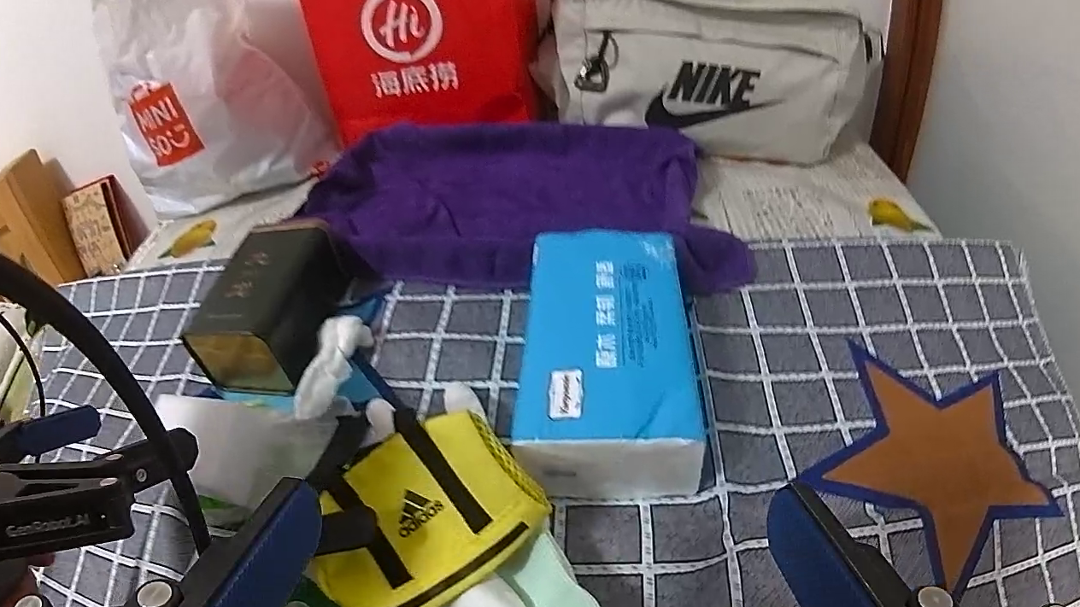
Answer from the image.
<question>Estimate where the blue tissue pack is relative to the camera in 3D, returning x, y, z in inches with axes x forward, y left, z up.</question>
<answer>(9.3, -1.1, -1.3)</answer>
